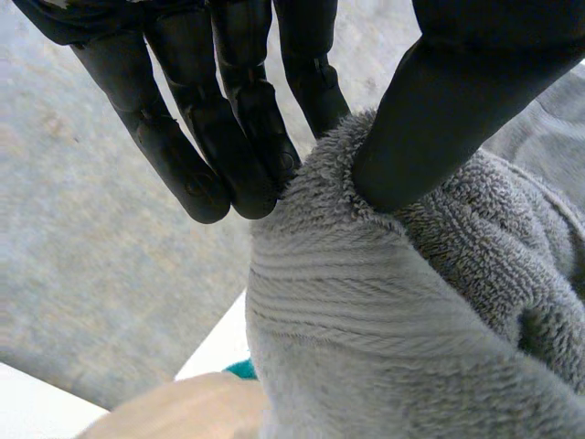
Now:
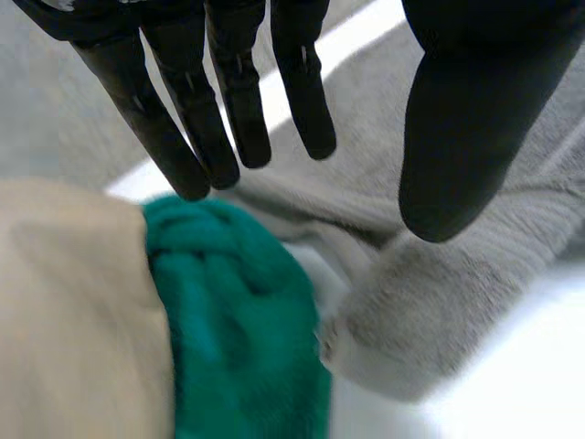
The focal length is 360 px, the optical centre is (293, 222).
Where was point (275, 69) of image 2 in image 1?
hidden
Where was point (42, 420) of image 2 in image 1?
out of view
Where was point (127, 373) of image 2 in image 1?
out of view
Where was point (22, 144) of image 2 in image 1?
[151, 311]
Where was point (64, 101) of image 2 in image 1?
[175, 269]
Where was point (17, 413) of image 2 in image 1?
out of view
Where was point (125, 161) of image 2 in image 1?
[226, 299]
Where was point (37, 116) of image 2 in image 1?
[158, 286]
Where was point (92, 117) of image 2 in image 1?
[196, 273]
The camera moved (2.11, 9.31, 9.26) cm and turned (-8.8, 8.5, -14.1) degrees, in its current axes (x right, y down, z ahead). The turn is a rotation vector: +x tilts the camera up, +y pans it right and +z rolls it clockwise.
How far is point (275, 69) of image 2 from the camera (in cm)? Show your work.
In image 1: hidden, so can't triangulate
Depth ≈ 61.9 cm
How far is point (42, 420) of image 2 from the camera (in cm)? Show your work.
In image 1: out of view, so can't triangulate
Depth ≈ 16.1 cm
